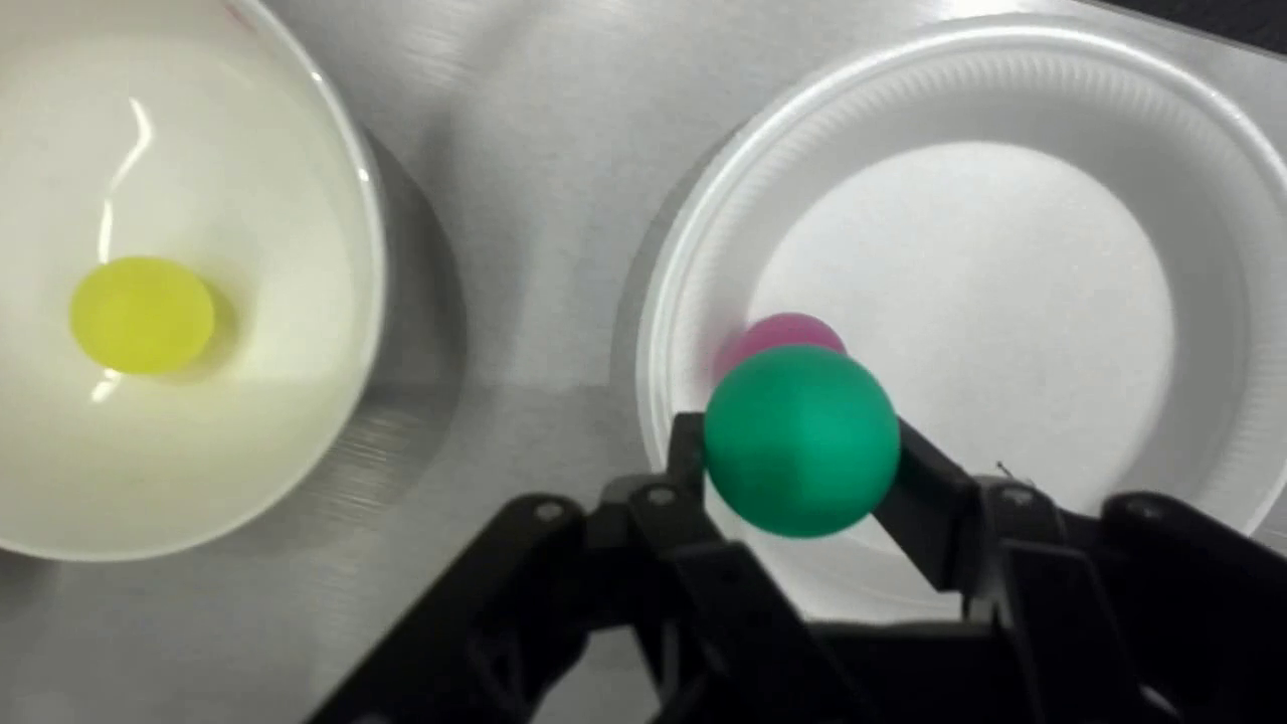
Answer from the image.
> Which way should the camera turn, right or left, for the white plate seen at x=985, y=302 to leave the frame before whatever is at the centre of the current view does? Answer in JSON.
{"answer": "left"}
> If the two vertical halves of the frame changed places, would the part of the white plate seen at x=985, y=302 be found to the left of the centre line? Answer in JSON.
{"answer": "yes"}
